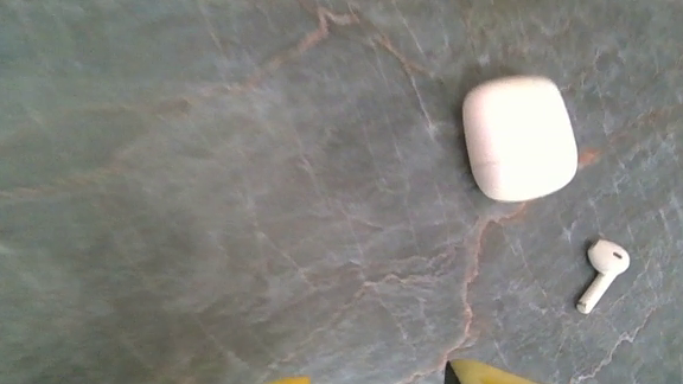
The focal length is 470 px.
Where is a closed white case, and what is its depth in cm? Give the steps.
Location: (519, 138)
Edge pixels: (506, 78), (533, 198)
Span in pixels = √((533 − 506)² + (198 − 78)²) = 123 px
Actual span ≈ 4.5 cm
Distance from the camera = focal length × actual span ÷ span in pixels = 470 × 4.5 ÷ 123 = 17.2 cm
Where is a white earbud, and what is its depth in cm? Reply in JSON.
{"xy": [604, 273], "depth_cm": 19.8}
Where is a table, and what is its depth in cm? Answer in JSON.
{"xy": [176, 165], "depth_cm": 13.2}
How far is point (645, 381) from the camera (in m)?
0.217
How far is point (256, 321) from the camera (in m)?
0.140
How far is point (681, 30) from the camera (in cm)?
24.7
